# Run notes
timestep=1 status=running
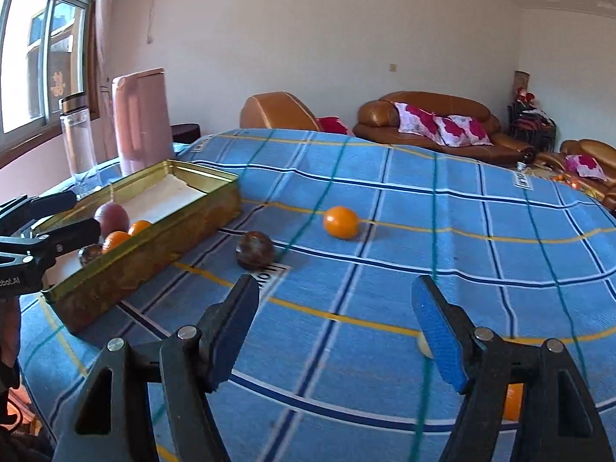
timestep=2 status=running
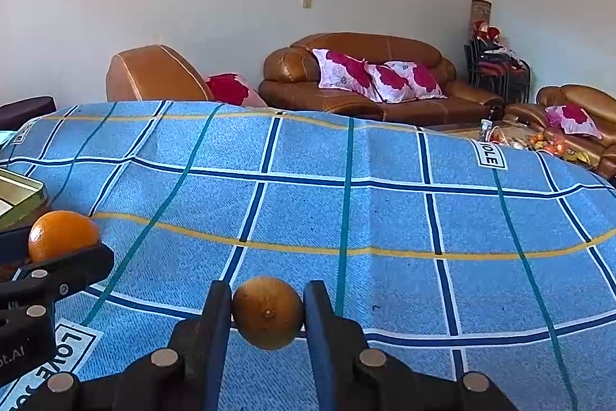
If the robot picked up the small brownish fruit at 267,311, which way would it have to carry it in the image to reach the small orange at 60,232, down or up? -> up
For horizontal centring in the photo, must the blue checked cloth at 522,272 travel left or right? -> left
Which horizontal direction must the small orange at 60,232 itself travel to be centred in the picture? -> right
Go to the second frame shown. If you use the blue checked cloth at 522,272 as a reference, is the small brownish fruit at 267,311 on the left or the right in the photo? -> left
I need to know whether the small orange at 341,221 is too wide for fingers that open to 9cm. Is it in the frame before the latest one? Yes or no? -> no
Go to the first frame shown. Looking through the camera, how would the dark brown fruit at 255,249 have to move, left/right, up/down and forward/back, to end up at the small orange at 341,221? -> right by 8.3cm, then up by 2.5cm, then forward by 4.8cm
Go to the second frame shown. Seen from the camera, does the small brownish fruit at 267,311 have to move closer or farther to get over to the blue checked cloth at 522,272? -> farther
